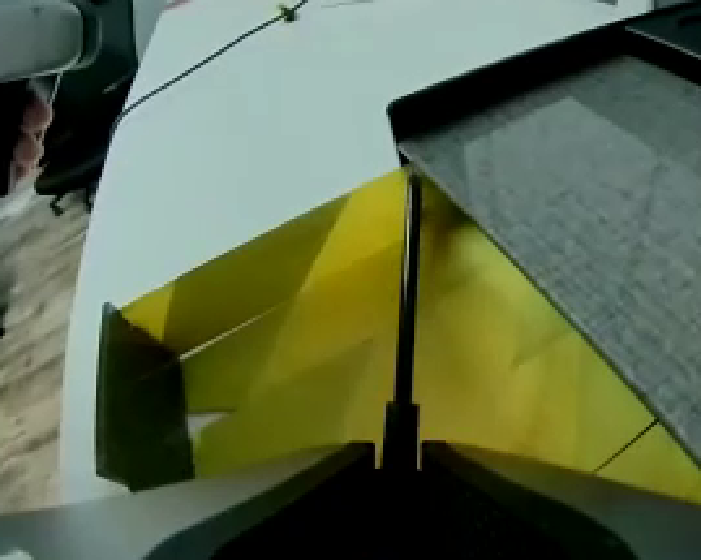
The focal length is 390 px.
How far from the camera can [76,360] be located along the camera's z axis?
0.769 ft

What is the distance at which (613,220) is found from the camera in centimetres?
11.0

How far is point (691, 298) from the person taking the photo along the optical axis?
0.283 ft

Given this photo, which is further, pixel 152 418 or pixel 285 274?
pixel 285 274

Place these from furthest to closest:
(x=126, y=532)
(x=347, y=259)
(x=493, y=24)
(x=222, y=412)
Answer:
(x=493, y=24) → (x=347, y=259) → (x=222, y=412) → (x=126, y=532)

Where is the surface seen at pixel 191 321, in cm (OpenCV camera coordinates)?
(-8.0, 2.1, 19.3)

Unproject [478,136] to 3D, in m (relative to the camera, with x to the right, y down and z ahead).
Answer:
(0.054, -0.061, 0.154)

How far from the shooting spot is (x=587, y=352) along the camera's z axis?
0.141 metres

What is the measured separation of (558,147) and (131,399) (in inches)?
7.94

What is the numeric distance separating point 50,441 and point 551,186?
1.664m

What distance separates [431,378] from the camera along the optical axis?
0.158m

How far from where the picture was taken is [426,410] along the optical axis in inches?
5.96

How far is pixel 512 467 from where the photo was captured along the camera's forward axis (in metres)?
0.089

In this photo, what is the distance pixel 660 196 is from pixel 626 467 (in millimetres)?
97

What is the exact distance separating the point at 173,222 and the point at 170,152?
5.13 inches

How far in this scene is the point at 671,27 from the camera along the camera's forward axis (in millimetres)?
148

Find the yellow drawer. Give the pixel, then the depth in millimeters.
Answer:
[267,334], 197 millimeters

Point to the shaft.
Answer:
(405,311)

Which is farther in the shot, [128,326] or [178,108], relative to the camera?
[178,108]
